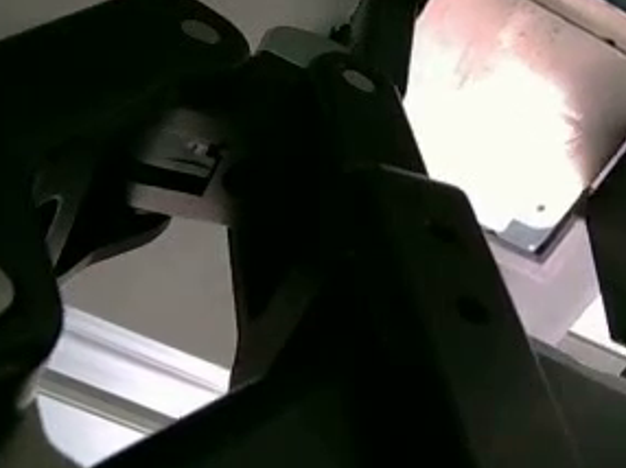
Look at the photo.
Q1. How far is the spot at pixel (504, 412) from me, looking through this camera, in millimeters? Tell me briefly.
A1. The distance between the lens and the spot at pixel (504, 412) is 71 mm.

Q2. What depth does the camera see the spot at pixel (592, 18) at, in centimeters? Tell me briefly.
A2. From where the picture was taken, the spot at pixel (592, 18) is about 13.4 cm away.

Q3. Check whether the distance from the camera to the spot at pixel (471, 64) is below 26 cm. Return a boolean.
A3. true

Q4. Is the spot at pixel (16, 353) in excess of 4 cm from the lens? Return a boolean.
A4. true

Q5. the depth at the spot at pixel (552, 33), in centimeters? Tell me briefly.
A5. The spot at pixel (552, 33) lies at roughly 13.4 cm from the camera.

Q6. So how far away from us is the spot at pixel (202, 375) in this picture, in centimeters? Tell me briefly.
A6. Looking through the camera, the spot at pixel (202, 375) is about 23.2 cm away.

